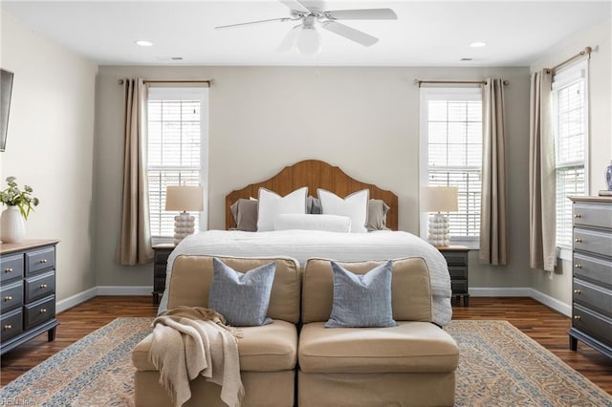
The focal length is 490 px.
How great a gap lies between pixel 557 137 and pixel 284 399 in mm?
4228

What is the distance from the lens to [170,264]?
3.78m

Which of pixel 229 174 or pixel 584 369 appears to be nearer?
pixel 584 369

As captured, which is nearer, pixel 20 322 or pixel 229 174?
pixel 20 322

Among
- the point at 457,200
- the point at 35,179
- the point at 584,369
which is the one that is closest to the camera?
the point at 584,369

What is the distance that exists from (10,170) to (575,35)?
5.39 m

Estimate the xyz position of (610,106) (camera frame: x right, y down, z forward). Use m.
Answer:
(2.67, -0.85, 4.27)

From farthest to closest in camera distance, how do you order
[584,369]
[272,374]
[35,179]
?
1. [35,179]
2. [584,369]
3. [272,374]

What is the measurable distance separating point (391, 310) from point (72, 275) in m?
3.87

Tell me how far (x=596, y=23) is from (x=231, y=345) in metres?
4.26

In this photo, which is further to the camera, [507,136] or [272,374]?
[507,136]

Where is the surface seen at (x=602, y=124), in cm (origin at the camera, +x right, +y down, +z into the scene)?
(268, -71, 441)

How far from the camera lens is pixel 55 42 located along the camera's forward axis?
16.3ft

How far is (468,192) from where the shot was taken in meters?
5.96

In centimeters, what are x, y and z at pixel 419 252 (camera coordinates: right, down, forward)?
(87, 38, 376)

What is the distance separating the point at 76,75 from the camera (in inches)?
213

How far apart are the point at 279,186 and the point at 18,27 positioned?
3.02 metres

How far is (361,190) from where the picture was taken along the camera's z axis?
5.72 metres

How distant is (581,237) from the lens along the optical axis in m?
3.73

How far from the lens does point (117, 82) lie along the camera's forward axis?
233 inches

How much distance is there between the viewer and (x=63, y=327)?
4504 millimetres

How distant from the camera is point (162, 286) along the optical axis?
209 inches

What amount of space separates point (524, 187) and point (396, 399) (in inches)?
160
